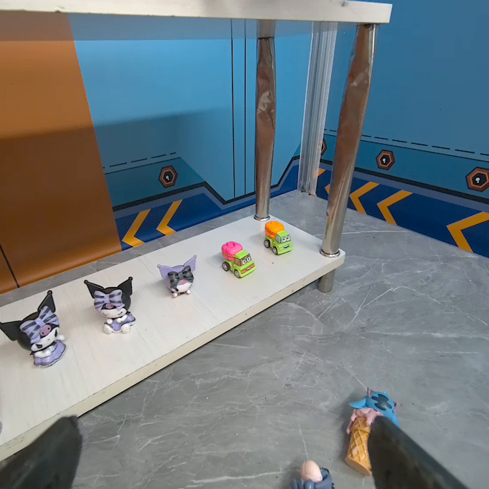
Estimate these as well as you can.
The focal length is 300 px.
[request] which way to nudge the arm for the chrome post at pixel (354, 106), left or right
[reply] right
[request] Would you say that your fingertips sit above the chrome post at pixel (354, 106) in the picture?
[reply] no
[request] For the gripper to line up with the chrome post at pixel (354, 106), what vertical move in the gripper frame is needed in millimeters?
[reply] 82 millimeters up
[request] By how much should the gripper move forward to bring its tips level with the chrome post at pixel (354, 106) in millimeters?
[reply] 338 millimeters
